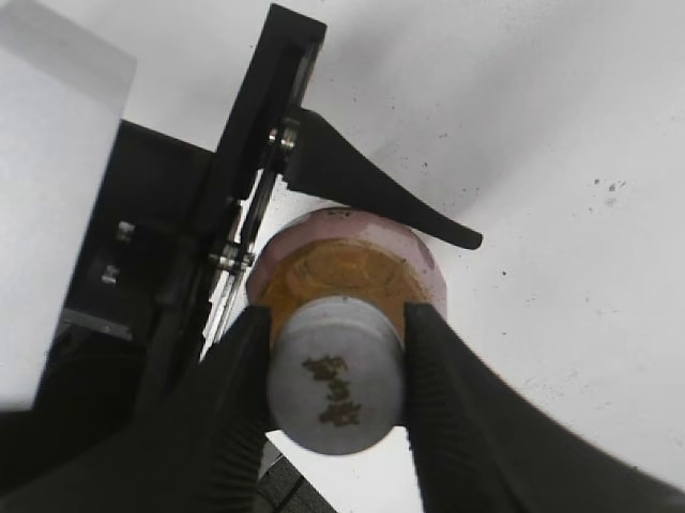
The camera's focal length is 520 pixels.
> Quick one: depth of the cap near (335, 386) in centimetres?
~10.8 centimeters
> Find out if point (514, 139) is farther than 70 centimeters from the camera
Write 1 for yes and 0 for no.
0
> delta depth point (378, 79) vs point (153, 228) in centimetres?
~16.3 centimeters
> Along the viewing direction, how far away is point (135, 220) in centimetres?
~14.0 centimeters
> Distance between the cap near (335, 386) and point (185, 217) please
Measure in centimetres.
~6.7 centimeters
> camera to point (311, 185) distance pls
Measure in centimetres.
~16.2 centimeters
